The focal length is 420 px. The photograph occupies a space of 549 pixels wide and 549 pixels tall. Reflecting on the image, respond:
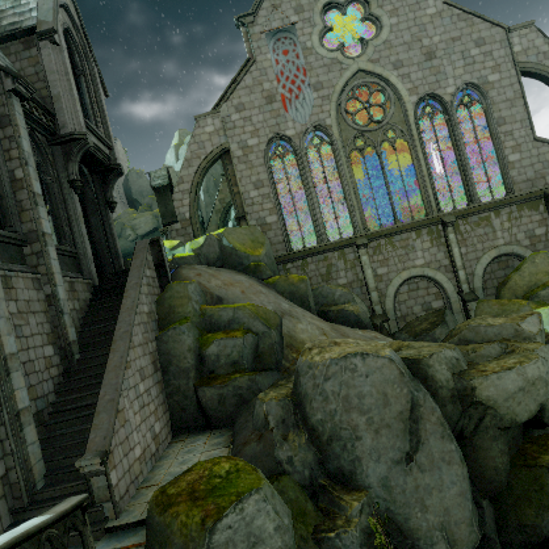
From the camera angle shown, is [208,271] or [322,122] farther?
[322,122]

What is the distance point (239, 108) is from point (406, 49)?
10.1m

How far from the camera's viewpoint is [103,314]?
14174mm

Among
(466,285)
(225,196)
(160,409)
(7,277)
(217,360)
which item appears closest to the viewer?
(7,277)

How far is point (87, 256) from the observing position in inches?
625

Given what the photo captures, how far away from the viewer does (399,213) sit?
4682 cm

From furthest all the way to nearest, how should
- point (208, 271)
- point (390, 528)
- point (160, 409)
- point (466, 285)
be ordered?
point (466, 285) > point (208, 271) > point (160, 409) > point (390, 528)

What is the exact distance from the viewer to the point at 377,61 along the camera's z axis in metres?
25.5

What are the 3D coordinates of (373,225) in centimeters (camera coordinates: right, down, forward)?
(1295, -643, 5808)

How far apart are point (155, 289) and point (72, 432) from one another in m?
6.81

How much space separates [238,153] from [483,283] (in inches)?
626

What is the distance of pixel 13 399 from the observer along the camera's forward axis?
884cm

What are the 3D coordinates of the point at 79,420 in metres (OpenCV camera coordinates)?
(-5.09, 3.81, 10.32)

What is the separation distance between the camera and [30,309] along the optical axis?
1120 cm

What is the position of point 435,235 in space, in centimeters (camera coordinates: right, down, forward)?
(893, -211, 2474)

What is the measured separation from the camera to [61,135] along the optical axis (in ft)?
51.6

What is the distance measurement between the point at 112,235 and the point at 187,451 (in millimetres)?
11804

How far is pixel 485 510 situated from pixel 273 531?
5.54 meters

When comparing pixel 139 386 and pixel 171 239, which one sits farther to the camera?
pixel 171 239

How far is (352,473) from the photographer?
9028 millimetres

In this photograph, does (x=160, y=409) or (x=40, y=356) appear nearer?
(x=40, y=356)

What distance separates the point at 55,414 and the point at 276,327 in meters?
8.02

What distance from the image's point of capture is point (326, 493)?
8926 mm
